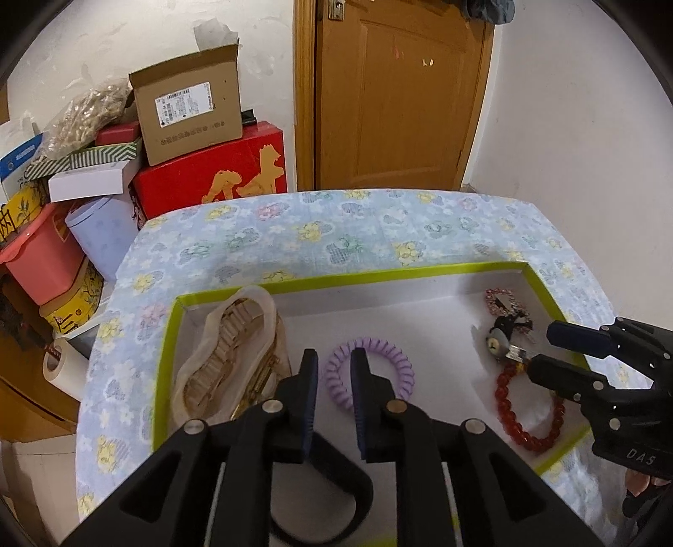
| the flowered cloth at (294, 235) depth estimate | 23.8 cm |
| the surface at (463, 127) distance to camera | 93.5 cm |
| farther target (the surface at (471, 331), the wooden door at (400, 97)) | the wooden door at (400, 97) |
